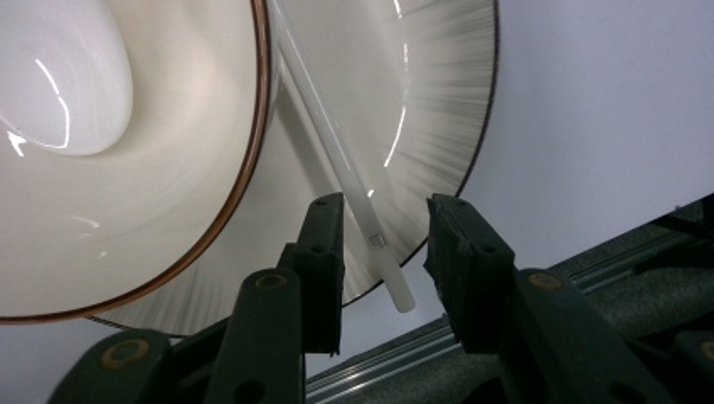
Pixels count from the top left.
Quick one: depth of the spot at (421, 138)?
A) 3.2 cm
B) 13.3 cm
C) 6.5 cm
B)
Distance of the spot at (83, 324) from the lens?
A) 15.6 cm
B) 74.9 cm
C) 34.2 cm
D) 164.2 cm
A)
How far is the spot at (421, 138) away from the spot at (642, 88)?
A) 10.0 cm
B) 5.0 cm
A)
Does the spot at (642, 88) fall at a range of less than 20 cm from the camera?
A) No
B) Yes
B)
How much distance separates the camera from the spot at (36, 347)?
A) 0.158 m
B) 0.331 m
A)
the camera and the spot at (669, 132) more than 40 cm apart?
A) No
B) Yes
A)
